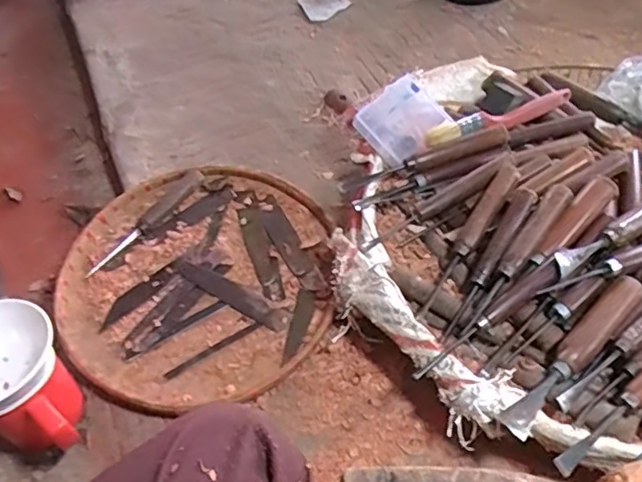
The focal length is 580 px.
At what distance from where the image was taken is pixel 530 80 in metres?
0.686

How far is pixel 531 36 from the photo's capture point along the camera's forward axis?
84.3cm

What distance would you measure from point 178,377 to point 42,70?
0.789 m

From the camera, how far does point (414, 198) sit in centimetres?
59.0

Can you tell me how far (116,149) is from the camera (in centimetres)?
79.7

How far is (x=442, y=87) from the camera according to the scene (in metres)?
0.660

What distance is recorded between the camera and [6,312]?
49.3cm

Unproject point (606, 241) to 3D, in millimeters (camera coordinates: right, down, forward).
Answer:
(250, 0, 508)

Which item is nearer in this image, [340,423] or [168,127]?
[340,423]

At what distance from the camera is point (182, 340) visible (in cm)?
58.8

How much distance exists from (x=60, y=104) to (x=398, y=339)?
0.759 meters

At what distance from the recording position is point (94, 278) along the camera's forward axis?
640mm

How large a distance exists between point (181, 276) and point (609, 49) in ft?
2.159

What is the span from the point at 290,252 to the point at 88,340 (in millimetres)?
226

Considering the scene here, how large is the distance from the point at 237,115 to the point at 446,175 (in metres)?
0.331

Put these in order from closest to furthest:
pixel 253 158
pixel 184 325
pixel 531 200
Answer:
1. pixel 531 200
2. pixel 184 325
3. pixel 253 158

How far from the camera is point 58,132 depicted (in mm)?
900

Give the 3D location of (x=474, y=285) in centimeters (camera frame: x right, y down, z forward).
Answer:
(13.4, 3.9, 50.7)

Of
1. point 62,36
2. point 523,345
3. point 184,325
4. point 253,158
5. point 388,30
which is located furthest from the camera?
point 62,36

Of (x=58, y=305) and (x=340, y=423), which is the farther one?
(x=58, y=305)

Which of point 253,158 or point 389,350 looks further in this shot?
point 253,158

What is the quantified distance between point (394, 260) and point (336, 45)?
428mm

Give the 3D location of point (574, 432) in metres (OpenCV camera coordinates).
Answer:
(0.187, 0.142, 0.429)
